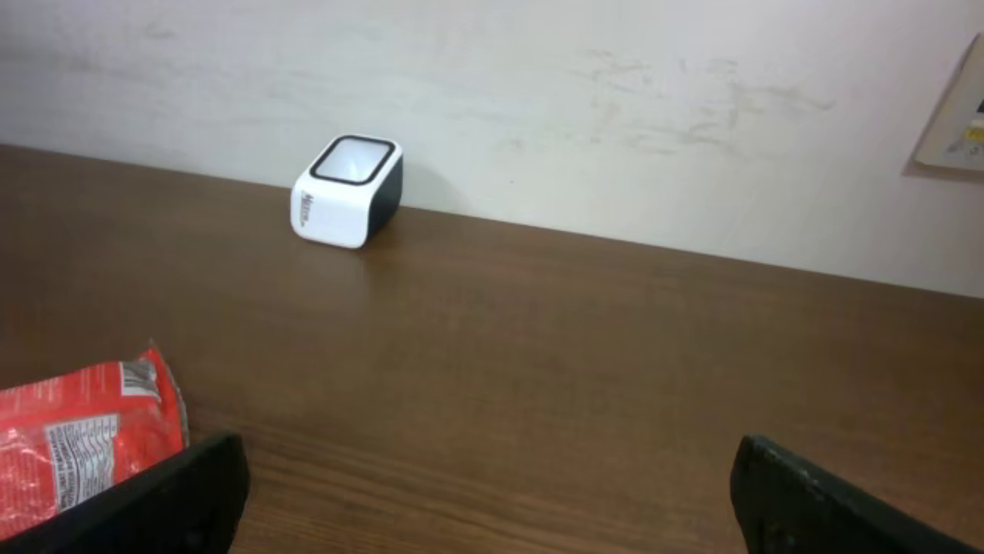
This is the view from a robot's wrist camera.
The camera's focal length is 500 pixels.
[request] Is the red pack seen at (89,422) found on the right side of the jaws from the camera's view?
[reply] no
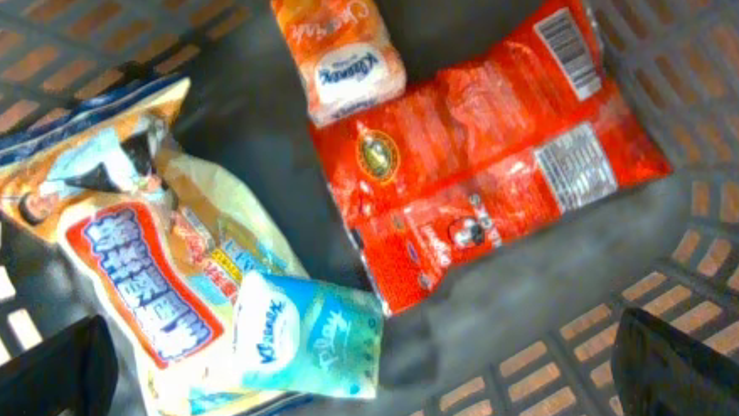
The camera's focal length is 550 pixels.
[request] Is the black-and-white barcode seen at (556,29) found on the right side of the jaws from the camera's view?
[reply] yes
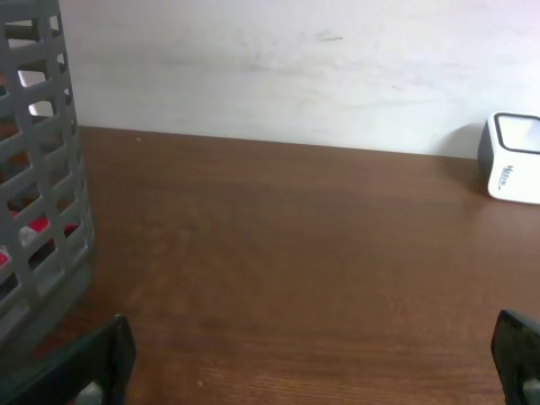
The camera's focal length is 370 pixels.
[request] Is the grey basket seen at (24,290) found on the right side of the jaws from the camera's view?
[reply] no
